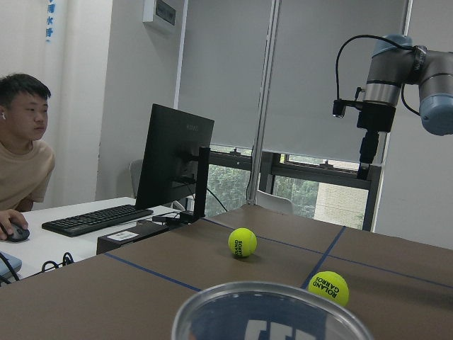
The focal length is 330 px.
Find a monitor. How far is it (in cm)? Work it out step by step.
Pixel: (175, 166)
Edge pixels: (171, 201), (186, 113)
Apparent span = √((186 − 171)² + (201 − 113)²) = 89 px
Real span ≈ 31.2 cm
Distance = focal length × real span / apparent span = 330 × 31.2 / 89 = 115.7 cm
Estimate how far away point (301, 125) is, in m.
2.490
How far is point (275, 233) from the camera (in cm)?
102.0
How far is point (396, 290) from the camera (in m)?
0.707
